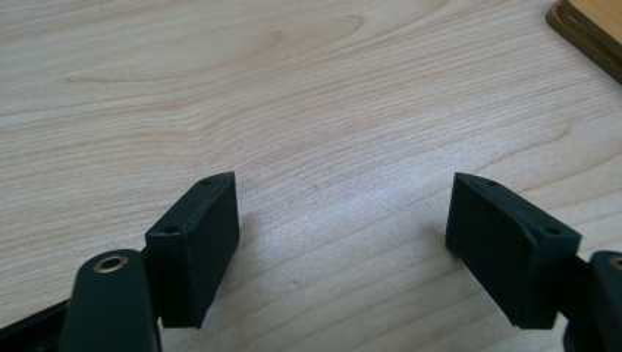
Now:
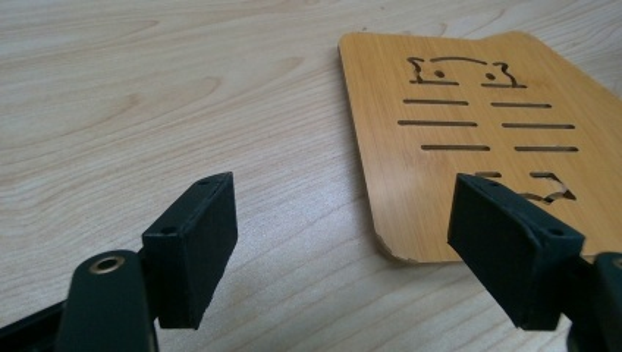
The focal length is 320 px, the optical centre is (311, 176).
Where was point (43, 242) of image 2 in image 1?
[212, 163]
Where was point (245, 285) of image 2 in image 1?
[415, 224]
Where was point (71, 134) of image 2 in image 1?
[224, 66]
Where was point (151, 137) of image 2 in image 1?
[301, 71]
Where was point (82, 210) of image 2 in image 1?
[244, 137]
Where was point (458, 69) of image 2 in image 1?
out of view
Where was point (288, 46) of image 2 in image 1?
out of view
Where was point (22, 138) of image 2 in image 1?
[183, 69]
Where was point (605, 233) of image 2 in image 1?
out of view
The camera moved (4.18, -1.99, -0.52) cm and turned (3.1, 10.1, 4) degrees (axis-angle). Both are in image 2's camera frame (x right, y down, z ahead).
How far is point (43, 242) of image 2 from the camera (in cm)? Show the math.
Match in image 1: (212, 163)
Lens distortion: small
Without the rotation = (212, 163) rotated by (-3.1, -10.1, -4) degrees = (146, 190)
Shift in x = 146 − 43 = 103 px
Pixels from centre = 146 − 311 = -165 px
Depth = (focal length × move right − pixels from centre × move ahead) / shift = (320 × 4.18 − (-165) × (-0.52)) / 103 = (1337.6 − 85.8) / 103 = 1251.8 / 103 = 12.2 cm
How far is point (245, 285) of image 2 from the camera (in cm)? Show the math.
Match in image 1: (415, 224)
Lens distortion: small
Without the rotation = (415, 224) rotated by (-3.1, -10.1, -4) degrees = (360, 234)
Shift in x = 360 − 245 = 115 px
Pixels from centre = 360 − 311 = 49 px
Depth = (focal length × move right − pixels from centre × move ahead) / shift = (320 × 4.18 − 49 × (-0.52)) / 115 = (1337.6 − (-25.48)) / 115 = 1363.08 / 115 = 11.9 cm
